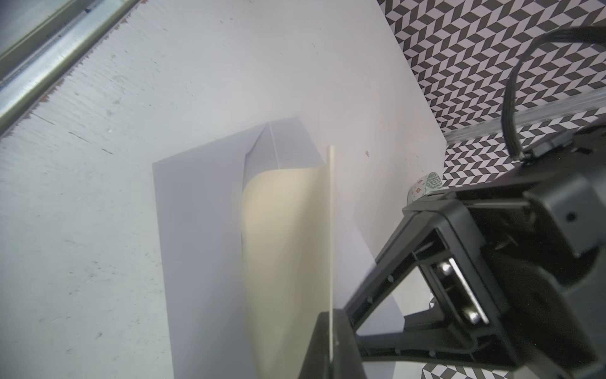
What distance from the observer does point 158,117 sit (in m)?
0.201

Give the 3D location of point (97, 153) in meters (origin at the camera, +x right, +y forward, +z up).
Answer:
(-0.169, 0.170, 0.029)

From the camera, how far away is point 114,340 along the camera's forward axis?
0.547 ft

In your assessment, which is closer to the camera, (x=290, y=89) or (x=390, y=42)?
(x=290, y=89)

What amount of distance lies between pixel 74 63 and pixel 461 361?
1.044ft

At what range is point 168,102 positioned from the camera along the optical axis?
20.8cm

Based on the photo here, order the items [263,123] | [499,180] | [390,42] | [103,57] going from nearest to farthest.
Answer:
[499,180], [103,57], [263,123], [390,42]

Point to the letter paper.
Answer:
[285, 245]

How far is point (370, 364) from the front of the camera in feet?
0.400

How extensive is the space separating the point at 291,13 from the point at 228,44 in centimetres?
14.0

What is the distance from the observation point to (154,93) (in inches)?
7.87

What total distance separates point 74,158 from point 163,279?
0.371ft

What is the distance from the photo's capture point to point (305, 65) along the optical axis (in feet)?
1.133

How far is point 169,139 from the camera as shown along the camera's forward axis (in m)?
0.206

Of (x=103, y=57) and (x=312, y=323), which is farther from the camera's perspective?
(x=103, y=57)

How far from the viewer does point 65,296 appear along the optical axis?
0.152 meters

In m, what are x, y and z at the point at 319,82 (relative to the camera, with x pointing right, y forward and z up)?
(0.022, 0.367, 0.177)

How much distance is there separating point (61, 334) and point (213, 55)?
0.866 ft
